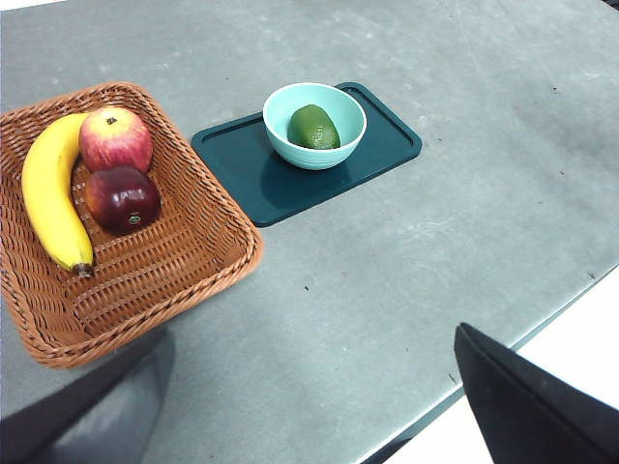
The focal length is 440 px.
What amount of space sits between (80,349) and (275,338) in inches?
6.14

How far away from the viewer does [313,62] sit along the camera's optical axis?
0.66 m

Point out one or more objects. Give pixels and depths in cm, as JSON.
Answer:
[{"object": "red-orange apple", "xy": [114, 138], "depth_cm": 42.2}, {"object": "dark purple plum-like fruit", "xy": [122, 198], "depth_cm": 40.0}, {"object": "avocado", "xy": [314, 127], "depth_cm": 50.0}, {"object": "banana", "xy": [48, 188], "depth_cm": 40.7}]

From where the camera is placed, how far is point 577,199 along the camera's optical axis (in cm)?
54.9

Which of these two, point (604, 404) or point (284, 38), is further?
point (284, 38)

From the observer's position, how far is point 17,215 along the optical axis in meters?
0.41

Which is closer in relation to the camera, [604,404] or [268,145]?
[604,404]

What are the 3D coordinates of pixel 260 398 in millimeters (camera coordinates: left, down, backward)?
(47, 140, -369)

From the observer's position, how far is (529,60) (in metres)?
0.73

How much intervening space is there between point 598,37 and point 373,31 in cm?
42.8

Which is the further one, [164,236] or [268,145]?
[268,145]

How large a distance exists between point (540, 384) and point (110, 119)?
44.4 cm

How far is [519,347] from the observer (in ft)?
1.41

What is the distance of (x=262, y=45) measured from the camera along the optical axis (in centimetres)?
66.5

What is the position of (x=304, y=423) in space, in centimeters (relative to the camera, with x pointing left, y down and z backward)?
(1.0, 15.7, -36.2)

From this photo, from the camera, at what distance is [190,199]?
44.3cm

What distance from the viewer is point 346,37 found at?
70.5 cm

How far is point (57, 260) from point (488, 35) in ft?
2.42
